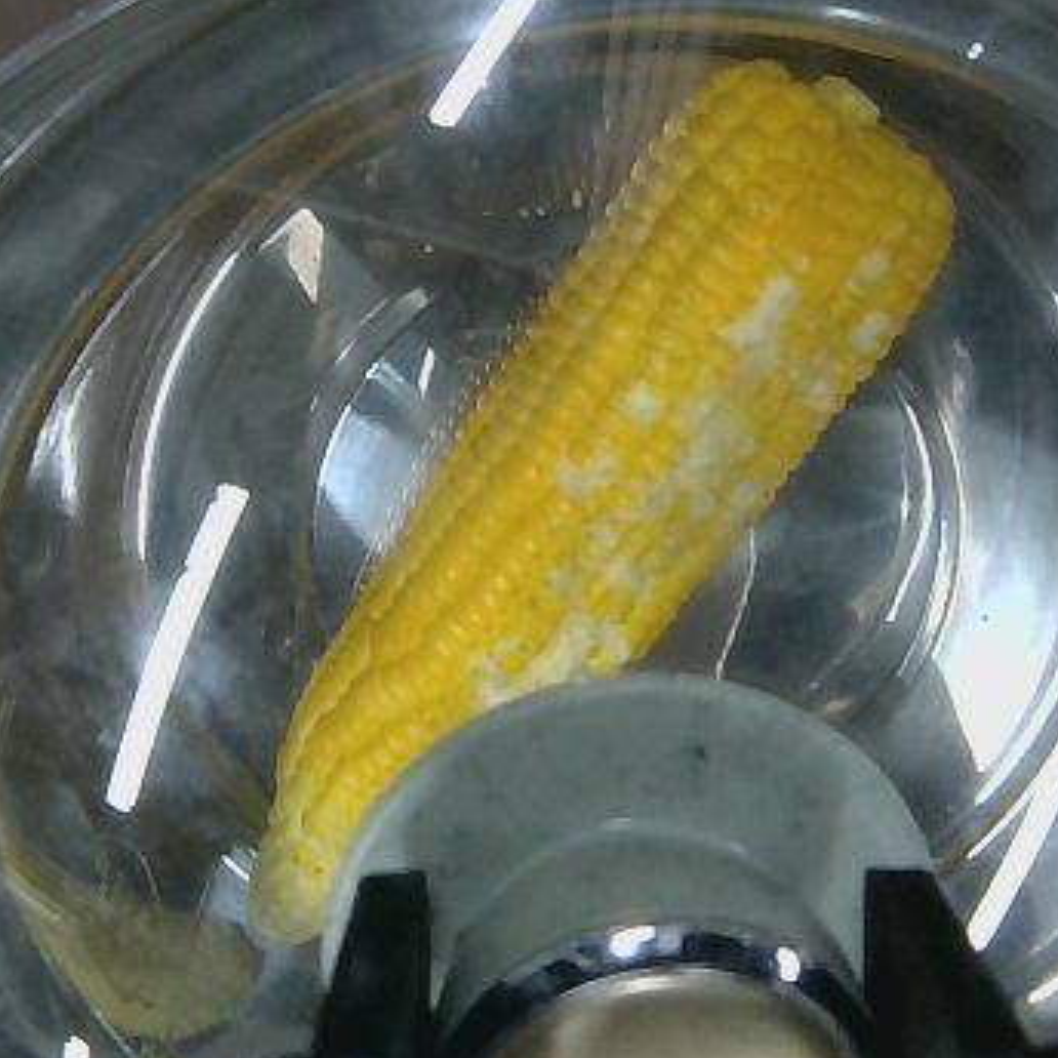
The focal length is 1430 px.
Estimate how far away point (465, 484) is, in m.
0.238
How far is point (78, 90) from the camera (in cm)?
18.0
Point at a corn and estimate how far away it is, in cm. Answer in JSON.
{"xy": [767, 250], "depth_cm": 21.6}
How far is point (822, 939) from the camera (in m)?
0.137
